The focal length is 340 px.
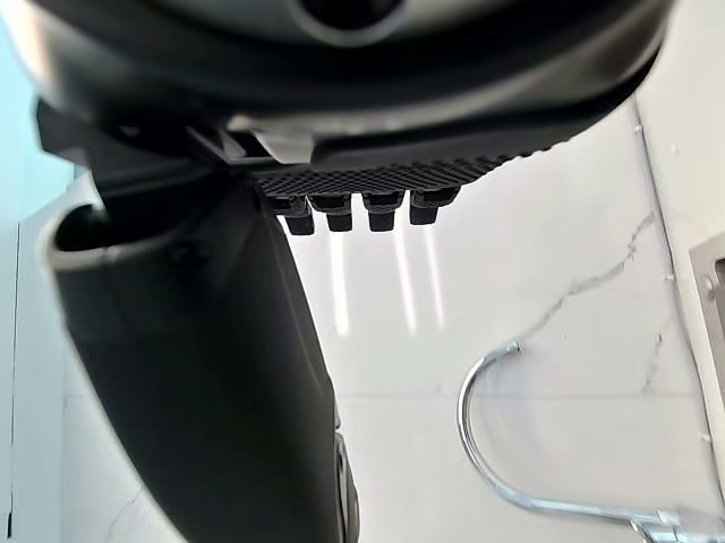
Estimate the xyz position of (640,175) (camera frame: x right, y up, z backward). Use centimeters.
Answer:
(39.8, 15.0, -49.7)

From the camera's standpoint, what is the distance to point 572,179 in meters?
0.54

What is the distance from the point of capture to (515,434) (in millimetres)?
554

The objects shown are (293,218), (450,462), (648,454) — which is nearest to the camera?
(293,218)

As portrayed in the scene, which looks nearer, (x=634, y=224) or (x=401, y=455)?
(x=634, y=224)

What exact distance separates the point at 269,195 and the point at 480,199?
58.9cm

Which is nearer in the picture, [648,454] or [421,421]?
[648,454]

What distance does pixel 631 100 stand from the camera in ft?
1.67

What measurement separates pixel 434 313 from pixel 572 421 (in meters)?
0.27

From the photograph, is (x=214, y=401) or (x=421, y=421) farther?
(x=421, y=421)

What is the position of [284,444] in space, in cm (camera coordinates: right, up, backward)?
(-1.5, -2.9, -6.1)

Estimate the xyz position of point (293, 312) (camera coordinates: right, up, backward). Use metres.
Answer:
(-0.014, -0.006, -0.063)

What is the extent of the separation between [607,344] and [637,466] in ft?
0.56

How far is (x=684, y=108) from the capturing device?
41.5 centimetres

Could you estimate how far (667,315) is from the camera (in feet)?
1.55

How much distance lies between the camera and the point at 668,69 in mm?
445

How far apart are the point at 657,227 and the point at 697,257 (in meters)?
0.07

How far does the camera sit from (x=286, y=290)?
0.06 meters

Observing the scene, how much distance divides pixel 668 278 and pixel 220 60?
0.61m

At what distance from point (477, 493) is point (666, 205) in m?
0.53

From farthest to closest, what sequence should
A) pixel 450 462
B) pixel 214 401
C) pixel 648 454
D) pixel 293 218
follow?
pixel 450 462 → pixel 648 454 → pixel 293 218 → pixel 214 401

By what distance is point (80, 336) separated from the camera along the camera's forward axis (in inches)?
1.71

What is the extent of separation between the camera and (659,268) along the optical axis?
0.48 m
